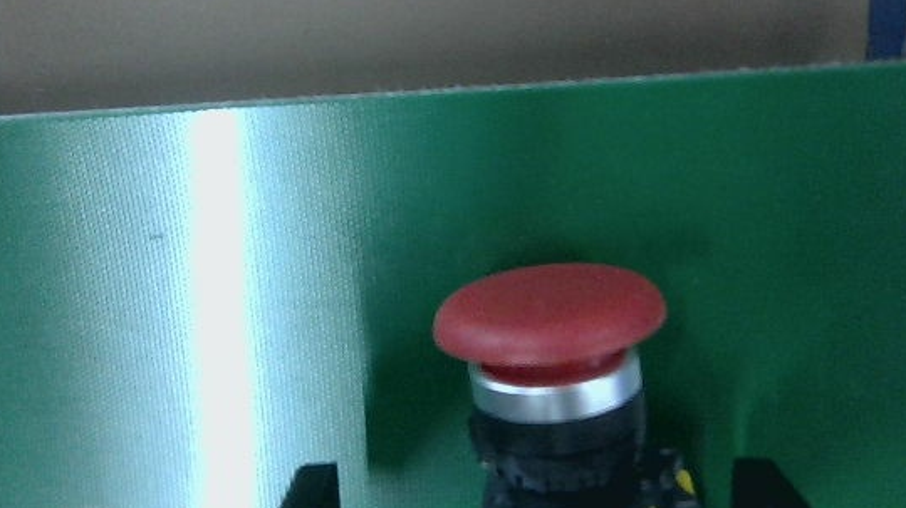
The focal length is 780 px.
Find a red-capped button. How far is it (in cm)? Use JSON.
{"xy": [541, 326], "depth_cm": 12.8}
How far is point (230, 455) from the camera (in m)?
0.161
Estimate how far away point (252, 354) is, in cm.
15.8
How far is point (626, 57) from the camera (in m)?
0.212
